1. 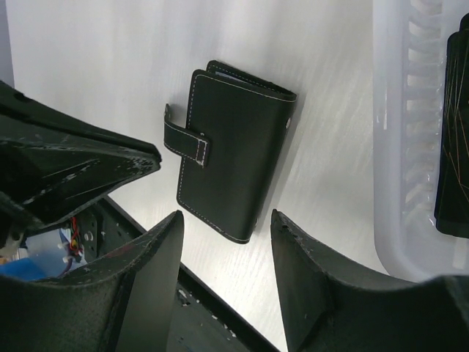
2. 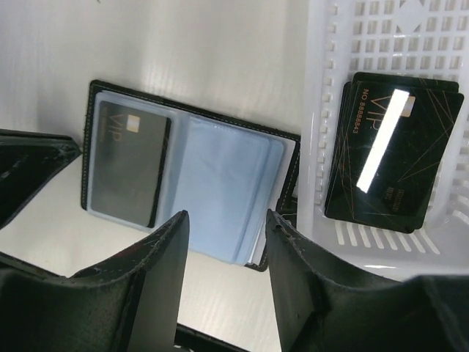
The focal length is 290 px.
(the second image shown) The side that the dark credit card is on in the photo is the left.
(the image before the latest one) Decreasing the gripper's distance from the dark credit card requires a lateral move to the right.
